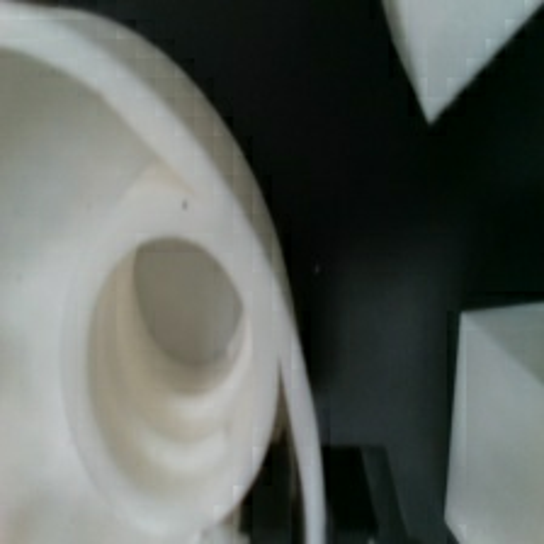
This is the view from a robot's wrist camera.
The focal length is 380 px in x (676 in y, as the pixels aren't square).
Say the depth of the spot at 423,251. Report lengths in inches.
Around 4 inches.
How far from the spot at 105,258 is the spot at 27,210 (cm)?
3 centimetres
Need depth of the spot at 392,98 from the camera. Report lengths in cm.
The spot at 392,98 sits about 8 centimetres away.
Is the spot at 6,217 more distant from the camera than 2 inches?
Yes.
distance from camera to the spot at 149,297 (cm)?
It's about 10 centimetres away.
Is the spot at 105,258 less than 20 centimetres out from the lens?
Yes.
